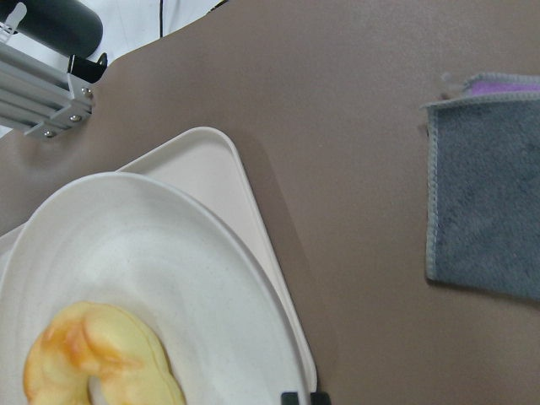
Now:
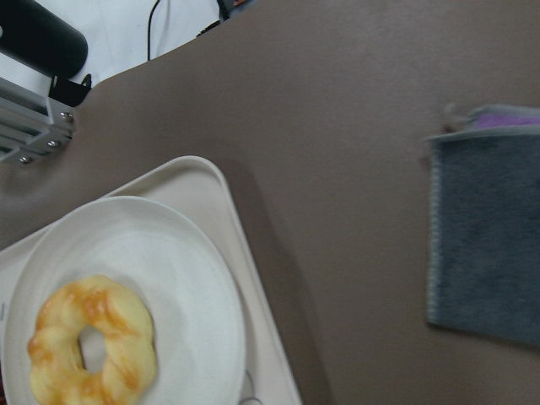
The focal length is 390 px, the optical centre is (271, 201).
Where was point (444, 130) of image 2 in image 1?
[441, 97]
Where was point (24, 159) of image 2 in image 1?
[48, 133]
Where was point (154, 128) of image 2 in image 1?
[169, 102]
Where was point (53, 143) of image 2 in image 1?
[74, 117]
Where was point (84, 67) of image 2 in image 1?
[100, 47]
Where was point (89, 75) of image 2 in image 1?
[104, 54]
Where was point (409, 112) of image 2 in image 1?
[408, 82]
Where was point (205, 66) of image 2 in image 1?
[216, 41]
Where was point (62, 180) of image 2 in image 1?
[84, 152]
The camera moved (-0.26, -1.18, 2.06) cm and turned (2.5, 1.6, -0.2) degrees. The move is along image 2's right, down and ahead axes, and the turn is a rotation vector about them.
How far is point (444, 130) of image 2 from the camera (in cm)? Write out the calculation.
Match in image 1: (441, 97)
Lens distortion: small
With the camera's turn undone = (441, 97) rotated by (-2.5, -1.6, 0.2) degrees = (427, 117)
Shift in x = 427 - 444 = -17 px
Pixels from centre = 427 - 271 = 156 px
Depth = (focal length · move right - pixels from centre · move ahead) / shift = (390 · (-0.26) - 156 · 2.06) / (-17) = (-101.4 - 321.36) / (-17) = -422.76 / (-17) = 24.9 cm
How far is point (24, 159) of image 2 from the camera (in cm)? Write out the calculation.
Match in image 1: (48, 133)
Lens distortion: small
With the camera's turn undone = (48, 133) rotated by (-2.5, -1.6, 0.2) degrees = (35, 149)
Shift in x = 35 - 24 = 11 px
Pixels from centre = 35 - 271 = -236 px
Depth = (focal length · move right - pixels from centre · move ahead) / shift = (390 · (-0.26) - (-236) · 2.06) / 11 = (-101.4 - (-486.16)) / 11 = 384.76 / 11 = 35.0 cm
